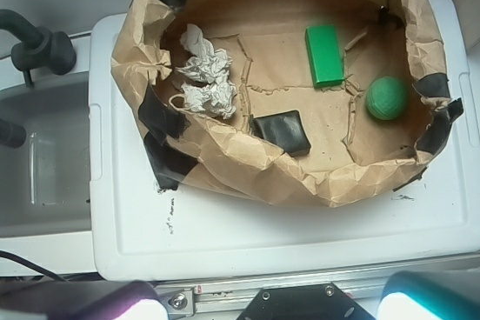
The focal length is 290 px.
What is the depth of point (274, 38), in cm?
29.9
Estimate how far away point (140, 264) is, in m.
0.28
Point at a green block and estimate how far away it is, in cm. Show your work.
Position in the image: (323, 55)
Opposite edges: (320, 25), (330, 86)
Apparent size = √((330 - 320)² + (86 - 25)²) = 62 px
Real size ≈ 6.5 cm
Depth = focal length · real size / apparent size = 290 · 6.5 / 62 = 30.4 cm
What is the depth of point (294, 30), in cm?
29.8
